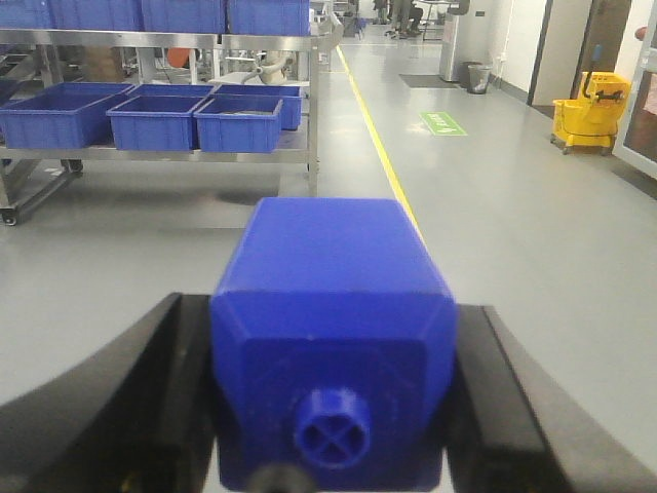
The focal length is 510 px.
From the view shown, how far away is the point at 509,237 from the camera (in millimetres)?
2367

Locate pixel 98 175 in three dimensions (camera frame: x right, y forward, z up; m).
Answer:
(-1.250, 2.955, 0.279)

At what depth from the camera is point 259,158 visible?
2.314 metres

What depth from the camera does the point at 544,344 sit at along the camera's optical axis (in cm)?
167.6

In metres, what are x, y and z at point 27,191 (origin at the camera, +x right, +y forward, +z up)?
(-1.458, 2.608, 0.163)

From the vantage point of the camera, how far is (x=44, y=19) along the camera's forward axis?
217.7 cm

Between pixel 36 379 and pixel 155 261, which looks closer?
pixel 36 379

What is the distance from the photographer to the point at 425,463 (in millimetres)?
90

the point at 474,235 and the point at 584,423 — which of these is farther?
the point at 474,235

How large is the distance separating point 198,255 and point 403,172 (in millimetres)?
1491

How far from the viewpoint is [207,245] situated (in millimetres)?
2218

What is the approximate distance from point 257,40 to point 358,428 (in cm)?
224.5

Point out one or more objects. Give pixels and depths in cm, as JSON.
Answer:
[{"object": "squat blue block", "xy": [330, 268], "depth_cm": 9.3}]

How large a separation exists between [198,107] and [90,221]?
2.416 feet

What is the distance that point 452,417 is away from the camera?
88 millimetres

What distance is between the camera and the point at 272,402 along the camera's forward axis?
0.084 meters

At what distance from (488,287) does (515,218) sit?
71.6 cm

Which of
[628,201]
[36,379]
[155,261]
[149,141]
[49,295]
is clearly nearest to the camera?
[36,379]
